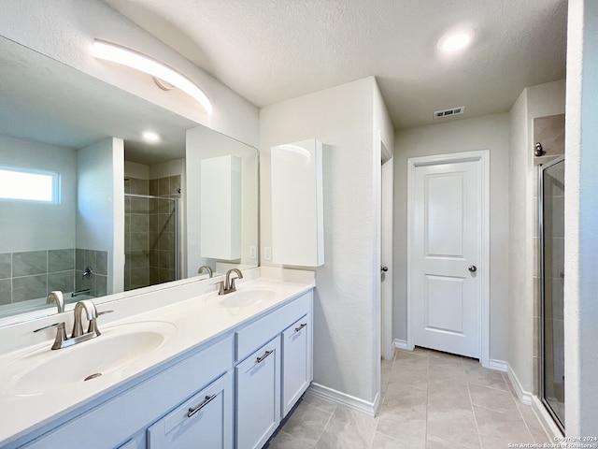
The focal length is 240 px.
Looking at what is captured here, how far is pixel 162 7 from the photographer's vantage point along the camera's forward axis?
1148 millimetres

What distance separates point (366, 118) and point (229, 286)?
1.51 m

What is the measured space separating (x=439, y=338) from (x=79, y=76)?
3.33 m

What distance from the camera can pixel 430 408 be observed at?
1.73 meters

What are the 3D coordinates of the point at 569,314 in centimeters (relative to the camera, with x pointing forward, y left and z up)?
(97, -108, -36)

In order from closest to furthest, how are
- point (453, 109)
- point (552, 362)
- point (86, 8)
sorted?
point (86, 8)
point (552, 362)
point (453, 109)

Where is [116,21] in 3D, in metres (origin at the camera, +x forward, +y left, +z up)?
(1.17, 0.88, 0.98)

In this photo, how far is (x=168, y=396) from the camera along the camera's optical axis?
33.8 inches

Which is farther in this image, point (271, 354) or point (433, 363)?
point (433, 363)

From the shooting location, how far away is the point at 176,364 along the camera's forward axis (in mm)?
882

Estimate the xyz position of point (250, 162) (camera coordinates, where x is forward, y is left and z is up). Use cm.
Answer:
(206, 41, 53)

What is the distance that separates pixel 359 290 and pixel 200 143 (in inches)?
58.1

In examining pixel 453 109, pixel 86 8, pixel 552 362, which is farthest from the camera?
pixel 453 109

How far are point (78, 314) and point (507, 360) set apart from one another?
3099 millimetres

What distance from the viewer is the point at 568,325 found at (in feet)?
3.19

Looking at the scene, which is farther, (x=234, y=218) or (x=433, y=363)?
(x=433, y=363)

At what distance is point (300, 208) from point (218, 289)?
832 millimetres

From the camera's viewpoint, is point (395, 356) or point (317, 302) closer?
point (317, 302)

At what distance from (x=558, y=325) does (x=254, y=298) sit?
203 centimetres

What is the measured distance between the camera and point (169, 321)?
117cm

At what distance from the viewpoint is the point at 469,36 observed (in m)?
1.30

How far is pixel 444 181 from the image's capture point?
2.46 meters

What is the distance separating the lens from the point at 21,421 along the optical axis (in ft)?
1.86
